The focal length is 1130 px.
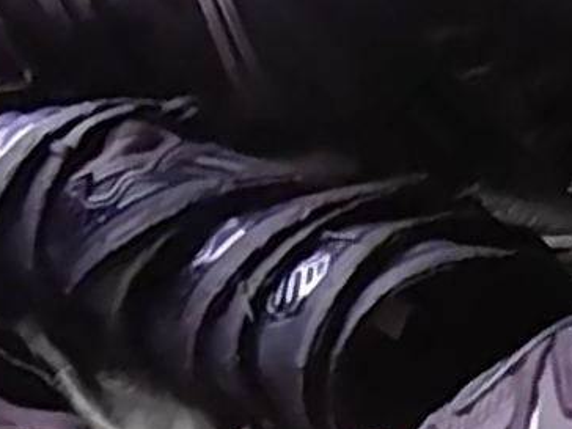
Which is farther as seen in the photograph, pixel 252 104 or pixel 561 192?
pixel 252 104

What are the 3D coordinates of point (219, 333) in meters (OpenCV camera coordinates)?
(-0.042, 0.075, 0.716)

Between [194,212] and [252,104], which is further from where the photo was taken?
[252,104]

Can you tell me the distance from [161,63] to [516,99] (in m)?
0.25

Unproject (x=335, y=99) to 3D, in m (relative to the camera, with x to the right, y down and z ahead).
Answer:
(0.035, -0.080, 0.786)

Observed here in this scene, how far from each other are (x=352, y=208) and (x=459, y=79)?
0.11 m

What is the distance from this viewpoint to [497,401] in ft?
1.21

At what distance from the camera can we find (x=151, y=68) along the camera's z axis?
2.601ft

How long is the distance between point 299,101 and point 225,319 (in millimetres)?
177

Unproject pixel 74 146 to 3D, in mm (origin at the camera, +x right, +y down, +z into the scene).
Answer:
(-138, -44, 746)

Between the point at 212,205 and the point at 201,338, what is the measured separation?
0.280ft

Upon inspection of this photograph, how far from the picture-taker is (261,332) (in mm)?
705

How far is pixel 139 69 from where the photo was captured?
0.79 metres

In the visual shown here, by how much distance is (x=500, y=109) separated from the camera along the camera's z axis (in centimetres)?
73.8

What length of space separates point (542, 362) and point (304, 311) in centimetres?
33.5

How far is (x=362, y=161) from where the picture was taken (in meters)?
0.80

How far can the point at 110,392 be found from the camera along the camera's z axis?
808 millimetres

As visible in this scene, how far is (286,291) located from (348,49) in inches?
6.80

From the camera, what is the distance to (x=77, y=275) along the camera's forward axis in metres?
0.74

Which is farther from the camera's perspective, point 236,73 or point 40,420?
point 236,73

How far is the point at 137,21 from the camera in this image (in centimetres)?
78.1
